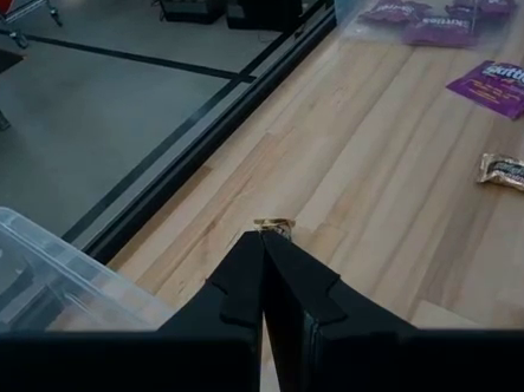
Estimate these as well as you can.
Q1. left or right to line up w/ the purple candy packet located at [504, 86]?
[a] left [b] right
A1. b

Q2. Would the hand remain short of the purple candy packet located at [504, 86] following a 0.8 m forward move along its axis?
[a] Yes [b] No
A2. b

